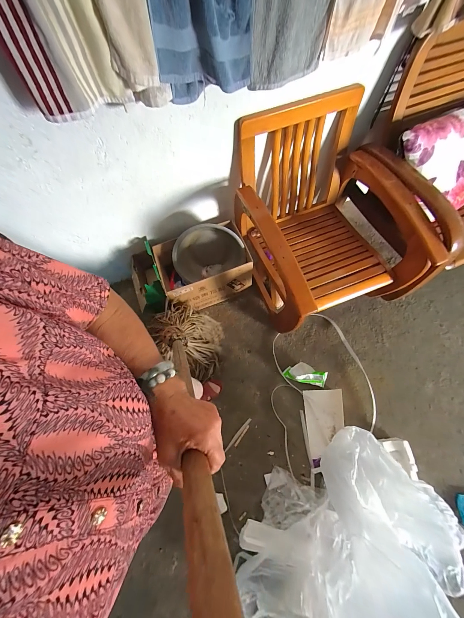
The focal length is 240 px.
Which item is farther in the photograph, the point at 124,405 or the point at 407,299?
the point at 407,299

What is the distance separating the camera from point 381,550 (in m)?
0.738

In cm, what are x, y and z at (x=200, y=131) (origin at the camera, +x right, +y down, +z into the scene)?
(-11.6, -65.7, 90.1)

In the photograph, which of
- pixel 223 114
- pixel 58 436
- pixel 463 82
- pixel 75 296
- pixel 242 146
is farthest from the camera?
pixel 463 82

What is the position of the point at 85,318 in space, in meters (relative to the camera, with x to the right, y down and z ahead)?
(-0.185, 0.012, 0.307)

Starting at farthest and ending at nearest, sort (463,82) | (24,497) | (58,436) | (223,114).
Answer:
(463,82), (223,114), (58,436), (24,497)

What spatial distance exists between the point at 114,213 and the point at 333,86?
1045mm

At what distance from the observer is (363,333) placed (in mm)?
1346

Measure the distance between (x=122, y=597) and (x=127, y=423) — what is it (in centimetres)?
137.9

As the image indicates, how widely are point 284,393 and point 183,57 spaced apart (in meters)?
1.298

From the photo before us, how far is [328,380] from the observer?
122.9 cm

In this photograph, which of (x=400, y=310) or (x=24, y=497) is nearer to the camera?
(x=24, y=497)

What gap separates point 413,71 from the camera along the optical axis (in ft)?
3.293

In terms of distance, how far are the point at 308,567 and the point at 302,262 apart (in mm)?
1173

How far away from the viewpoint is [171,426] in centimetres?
30.6

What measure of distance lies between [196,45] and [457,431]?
1.832m

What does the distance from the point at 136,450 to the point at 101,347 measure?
0.114 meters

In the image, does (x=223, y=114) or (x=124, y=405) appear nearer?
(x=124, y=405)

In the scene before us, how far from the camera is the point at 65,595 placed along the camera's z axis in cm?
18.3

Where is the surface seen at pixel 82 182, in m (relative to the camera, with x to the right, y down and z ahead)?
(-0.549, -0.464, 0.895)

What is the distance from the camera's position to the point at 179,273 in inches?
52.64

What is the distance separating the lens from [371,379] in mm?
1290

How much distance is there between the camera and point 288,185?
4.179 ft
